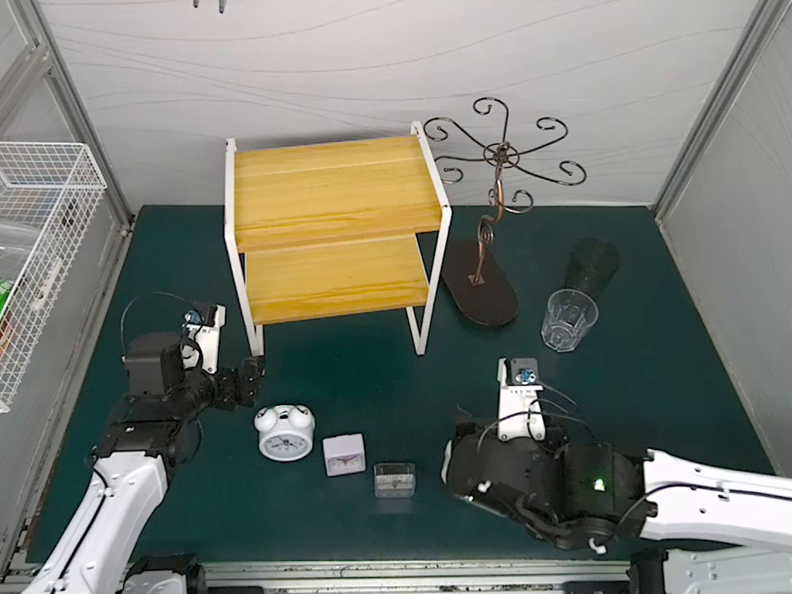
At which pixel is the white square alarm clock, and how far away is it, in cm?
(345, 454), 84.0 cm
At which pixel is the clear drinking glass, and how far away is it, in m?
(570, 312), 1.020 m
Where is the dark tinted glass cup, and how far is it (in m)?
(592, 262), 0.984 m
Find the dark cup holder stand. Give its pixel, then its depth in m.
(485, 283), 1.096 m
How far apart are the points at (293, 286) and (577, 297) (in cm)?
49.7
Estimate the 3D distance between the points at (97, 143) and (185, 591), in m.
0.825
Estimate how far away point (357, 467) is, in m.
0.866
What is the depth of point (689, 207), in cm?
121.3
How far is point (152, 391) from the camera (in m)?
0.637
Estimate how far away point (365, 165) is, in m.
0.835
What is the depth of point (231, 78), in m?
1.027
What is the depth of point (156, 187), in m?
1.205
